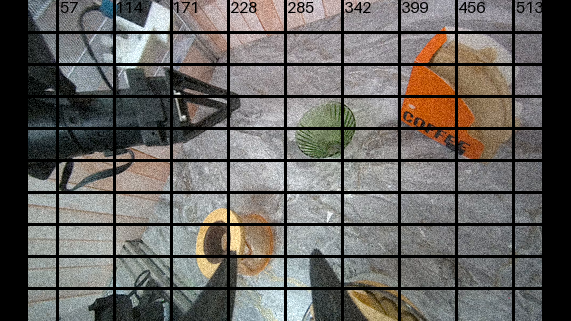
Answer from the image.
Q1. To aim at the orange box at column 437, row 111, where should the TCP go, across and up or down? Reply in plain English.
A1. 8.5 inches to the right and 1.3 inches up to line up with the orange box at column 437, row 111.

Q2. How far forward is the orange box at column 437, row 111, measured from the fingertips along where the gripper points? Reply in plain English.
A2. About 6.7 inches.

